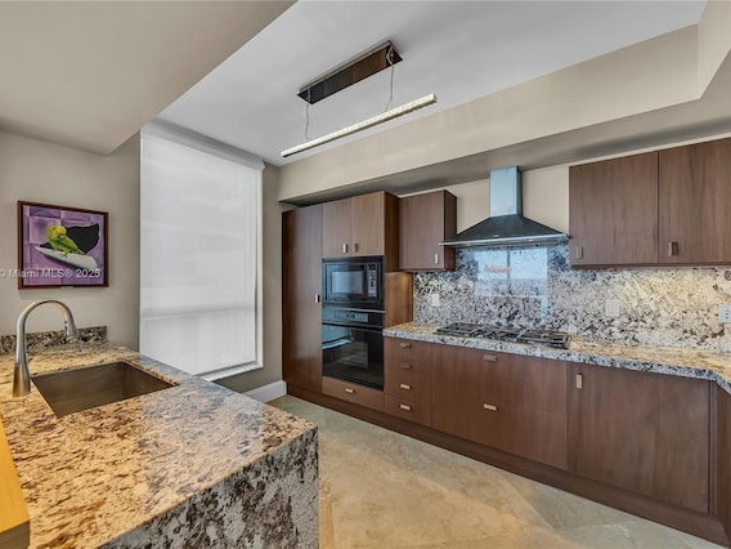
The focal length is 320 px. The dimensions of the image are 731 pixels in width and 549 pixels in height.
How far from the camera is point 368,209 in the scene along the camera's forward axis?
3.12 meters

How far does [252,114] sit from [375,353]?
234 cm

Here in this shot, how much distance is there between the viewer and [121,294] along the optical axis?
7.74 ft

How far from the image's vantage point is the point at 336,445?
106 inches

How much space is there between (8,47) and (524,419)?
11.1ft

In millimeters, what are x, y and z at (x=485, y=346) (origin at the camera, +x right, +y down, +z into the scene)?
(881, 529, 2424)

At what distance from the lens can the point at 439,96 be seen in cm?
235

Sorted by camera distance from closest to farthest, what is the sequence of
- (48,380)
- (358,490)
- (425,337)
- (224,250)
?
(48,380) < (358,490) < (425,337) < (224,250)

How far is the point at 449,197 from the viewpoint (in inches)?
121

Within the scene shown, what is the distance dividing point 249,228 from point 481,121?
2443 mm

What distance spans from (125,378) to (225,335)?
1509 mm

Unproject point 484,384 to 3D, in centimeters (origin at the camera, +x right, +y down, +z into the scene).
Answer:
(88, 83, 245)

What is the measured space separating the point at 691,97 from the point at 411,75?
4.87 feet

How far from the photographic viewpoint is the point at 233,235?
10.8 feet

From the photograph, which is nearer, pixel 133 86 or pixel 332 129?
pixel 133 86

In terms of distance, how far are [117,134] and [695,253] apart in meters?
3.67

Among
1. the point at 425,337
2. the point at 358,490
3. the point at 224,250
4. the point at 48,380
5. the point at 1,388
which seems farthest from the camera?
the point at 224,250

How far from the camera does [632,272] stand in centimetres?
247

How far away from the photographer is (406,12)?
63.2 inches

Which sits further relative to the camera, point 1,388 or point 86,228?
point 86,228

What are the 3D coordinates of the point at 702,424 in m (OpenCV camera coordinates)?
(1.81, 0.81, 1.84)

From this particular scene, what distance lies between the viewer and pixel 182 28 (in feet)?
3.90

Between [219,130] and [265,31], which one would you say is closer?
[265,31]
